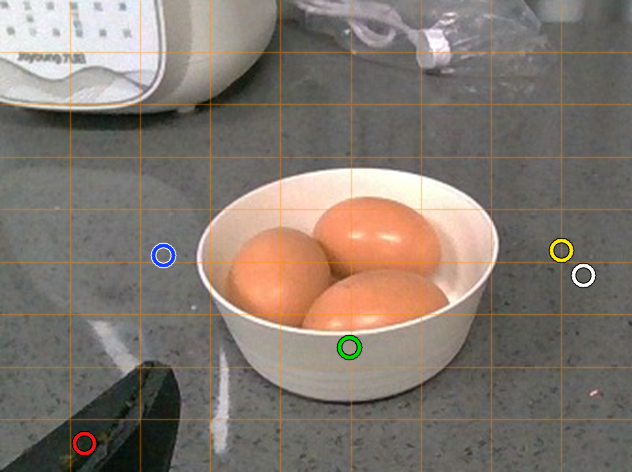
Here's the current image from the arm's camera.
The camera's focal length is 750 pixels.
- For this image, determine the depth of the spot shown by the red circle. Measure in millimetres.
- 84 mm
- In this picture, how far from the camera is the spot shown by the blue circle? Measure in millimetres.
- 389 mm
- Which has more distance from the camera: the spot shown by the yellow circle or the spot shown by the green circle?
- the spot shown by the yellow circle
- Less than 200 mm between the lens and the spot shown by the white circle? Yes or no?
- no
